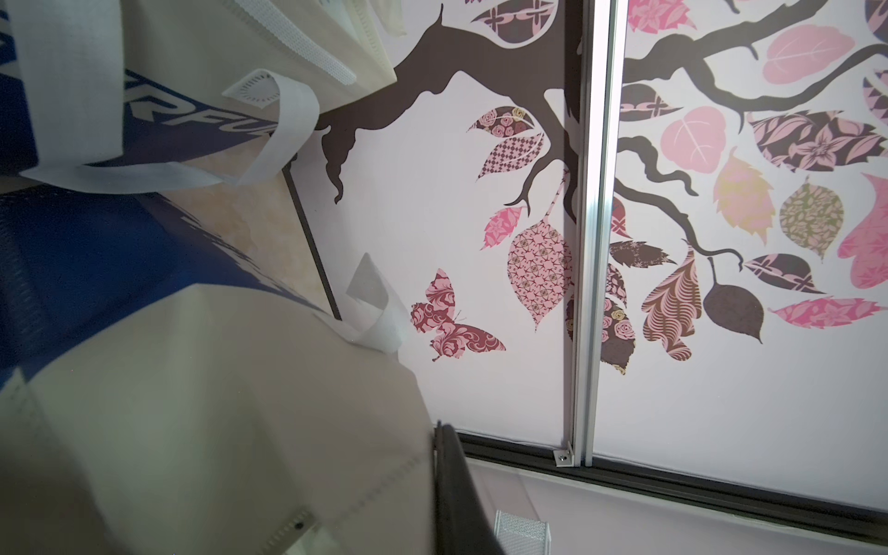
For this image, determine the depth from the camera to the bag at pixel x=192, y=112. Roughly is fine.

17cm

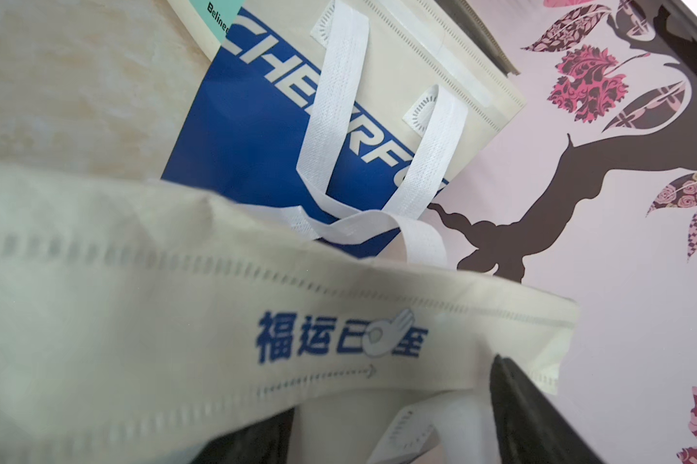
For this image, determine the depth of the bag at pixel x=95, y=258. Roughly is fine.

5cm

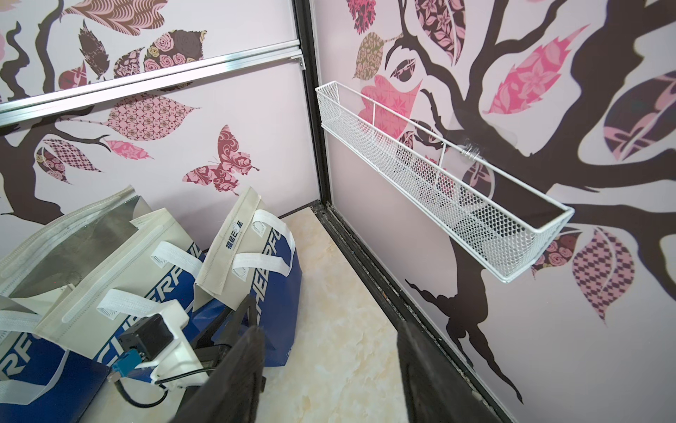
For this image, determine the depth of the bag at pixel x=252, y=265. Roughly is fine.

38cm

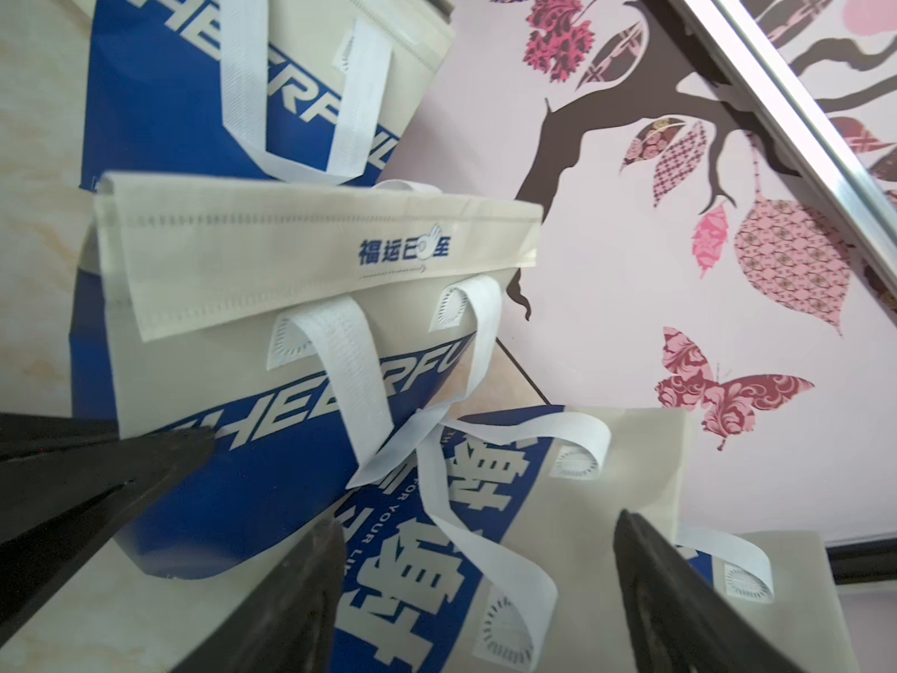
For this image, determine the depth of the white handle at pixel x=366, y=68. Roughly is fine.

26cm

